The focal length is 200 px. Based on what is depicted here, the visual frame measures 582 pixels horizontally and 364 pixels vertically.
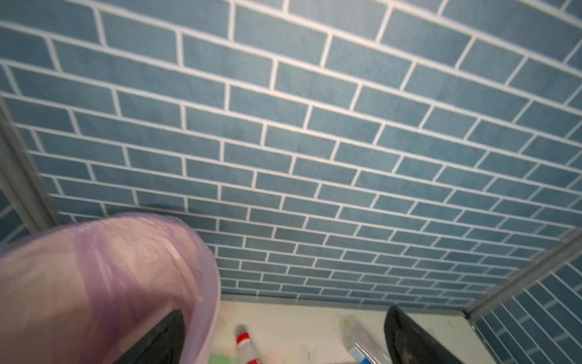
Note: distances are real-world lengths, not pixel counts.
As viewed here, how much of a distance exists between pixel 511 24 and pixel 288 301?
66.8cm

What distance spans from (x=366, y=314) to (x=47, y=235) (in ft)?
2.40

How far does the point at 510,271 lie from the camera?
0.62 m

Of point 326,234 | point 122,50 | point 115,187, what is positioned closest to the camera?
point 122,50

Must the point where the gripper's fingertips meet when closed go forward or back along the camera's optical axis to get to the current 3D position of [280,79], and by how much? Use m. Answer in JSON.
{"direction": "forward", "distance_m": 0.195}

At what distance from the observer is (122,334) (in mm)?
416

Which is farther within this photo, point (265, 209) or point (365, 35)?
point (265, 209)

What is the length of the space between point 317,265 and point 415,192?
0.28m

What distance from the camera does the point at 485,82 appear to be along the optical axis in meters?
0.30

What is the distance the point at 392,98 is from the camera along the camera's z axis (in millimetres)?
311

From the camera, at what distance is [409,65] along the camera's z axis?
0.29 metres

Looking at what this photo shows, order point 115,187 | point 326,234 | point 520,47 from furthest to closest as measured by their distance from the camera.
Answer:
point 326,234
point 115,187
point 520,47

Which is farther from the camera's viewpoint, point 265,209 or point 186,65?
point 265,209

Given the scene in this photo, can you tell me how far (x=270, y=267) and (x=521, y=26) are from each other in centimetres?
57.8

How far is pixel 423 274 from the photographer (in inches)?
23.51

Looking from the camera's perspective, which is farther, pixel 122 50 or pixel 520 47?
pixel 520 47

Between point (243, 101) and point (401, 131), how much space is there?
264 mm

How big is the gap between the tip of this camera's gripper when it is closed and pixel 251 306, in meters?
0.53

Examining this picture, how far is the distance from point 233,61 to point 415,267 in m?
0.64

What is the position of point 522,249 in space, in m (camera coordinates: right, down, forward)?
(0.656, 0.127, 0.558)

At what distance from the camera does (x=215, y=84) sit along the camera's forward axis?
28.9 centimetres

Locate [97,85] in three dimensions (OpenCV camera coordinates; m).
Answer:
(-0.256, -0.147, 0.281)

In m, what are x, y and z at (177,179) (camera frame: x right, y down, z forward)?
(-0.194, -0.033, 0.371)

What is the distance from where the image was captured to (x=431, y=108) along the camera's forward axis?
12.72 inches

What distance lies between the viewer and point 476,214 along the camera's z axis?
0.47 m

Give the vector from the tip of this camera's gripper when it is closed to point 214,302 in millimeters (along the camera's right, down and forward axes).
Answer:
(-80, 63, 146)

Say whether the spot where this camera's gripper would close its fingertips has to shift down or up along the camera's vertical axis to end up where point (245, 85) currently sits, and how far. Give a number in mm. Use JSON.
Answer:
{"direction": "up", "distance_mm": 202}
